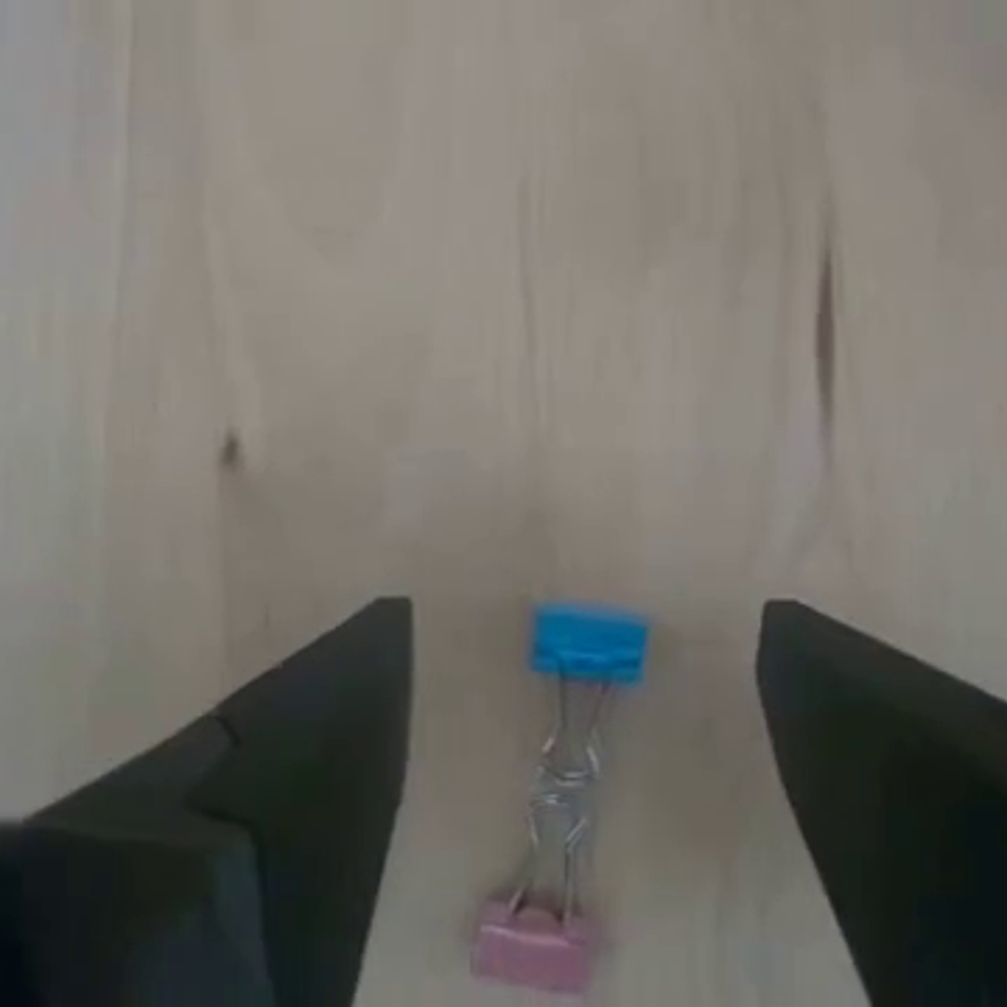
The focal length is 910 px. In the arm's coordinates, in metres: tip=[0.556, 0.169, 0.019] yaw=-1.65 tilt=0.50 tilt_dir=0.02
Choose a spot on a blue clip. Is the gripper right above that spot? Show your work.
Blue clip: pixel (588, 644)
Going straight down, the gripper lands at: (597, 657)
Gap right in the image ≈ -0.001 m
Gap up in the image ≈ 0.002 m
Image right, in the arm's axes = (cos(yaw), sin(yaw)) = (cos(-1.65), sin(-1.65)) = (-0.079, -0.997)
Image up, in the arm's axes = (-sin(yaw), cos(yaw)) = (0.997, -0.079)
Move = gap right × image right + gap up × image up = -0.001 × (-0.079, -0.997) + 0.002 × (0.997, -0.079) = (0.002, 0.001) m
Target = tip + move = (0.556, 0.169) + (0.002, 0.001) = (0.558, 0.170) m
Distance to move = √(0.002² + 0.001²) = 0.002 m
Lined up (within 0.02 m)? 0.002 < 0.02, so yes
